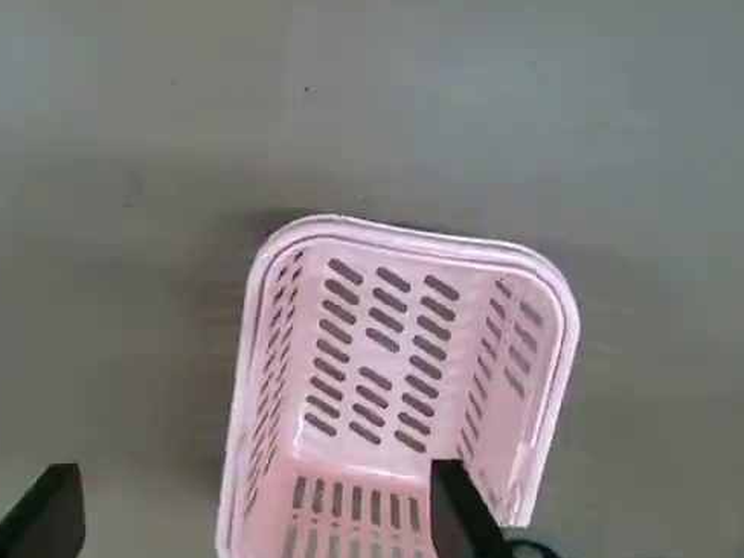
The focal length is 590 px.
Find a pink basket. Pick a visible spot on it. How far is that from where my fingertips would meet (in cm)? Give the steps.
Where the fingertips would meet: pixel (262, 465), depth ~ 15.6 cm
Pink basket: pixel (400, 348), depth ~ 51.4 cm
Forward = object depth - fingertip depth = 51.4 - 15.6 = 35.8 cm
Right of the fingertips ~ 10.0 cm
Down from the fingertips ~ 2.3 cm
Total distance = sqrt(forward**2 + right**2 + down**2) = sqrt(35.8**2 + 10.0**2 + 2.3**2) = 37.2 cm
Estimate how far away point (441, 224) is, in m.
0.489
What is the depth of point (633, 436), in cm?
50.7
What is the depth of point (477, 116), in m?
0.468
